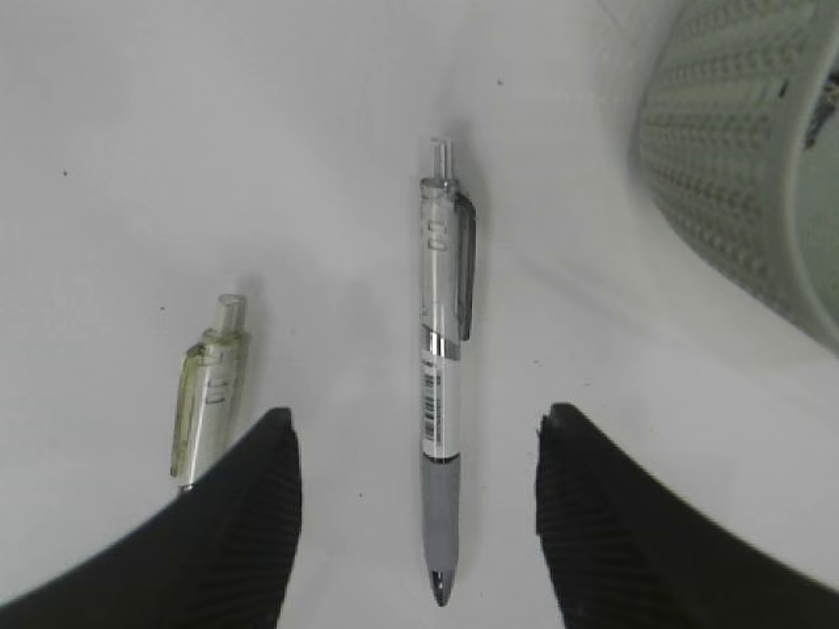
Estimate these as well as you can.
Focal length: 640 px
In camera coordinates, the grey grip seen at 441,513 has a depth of 20.0 centimeters.
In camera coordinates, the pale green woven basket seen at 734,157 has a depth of 10.9 centimeters.
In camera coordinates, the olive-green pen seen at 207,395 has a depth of 18.4 centimeters.
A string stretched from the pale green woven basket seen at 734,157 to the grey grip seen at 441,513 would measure 13.7 centimeters.
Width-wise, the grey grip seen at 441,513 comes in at 1.1 centimeters.
